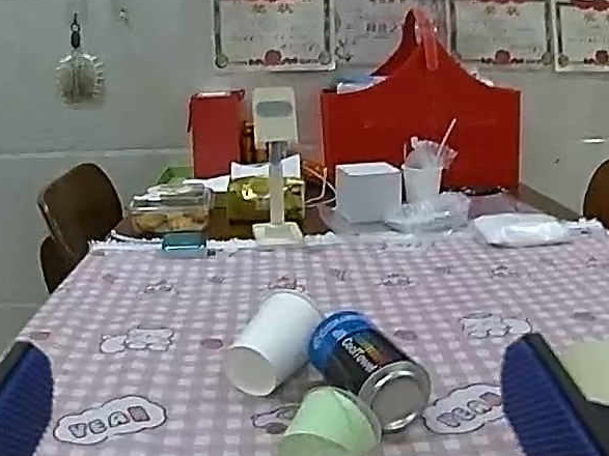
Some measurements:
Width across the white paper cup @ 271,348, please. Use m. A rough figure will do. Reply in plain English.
To grasp the white paper cup @ 271,348, the gripper must open about 0.06 metres.
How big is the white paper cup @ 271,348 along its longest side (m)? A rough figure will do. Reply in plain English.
The estimated length of the white paper cup @ 271,348 is 0.10 metres.
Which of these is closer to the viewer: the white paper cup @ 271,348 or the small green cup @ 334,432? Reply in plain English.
Out of the white paper cup @ 271,348 and the small green cup @ 334,432, closest to the camera is the small green cup.
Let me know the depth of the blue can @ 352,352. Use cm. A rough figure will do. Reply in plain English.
The blue can @ 352,352 is at a depth of 49 centimetres.
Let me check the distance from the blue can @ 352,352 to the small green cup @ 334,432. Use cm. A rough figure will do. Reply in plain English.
The small green cup @ 334,432 lies at a distance from the blue can @ 352,352 of about 10 centimetres.
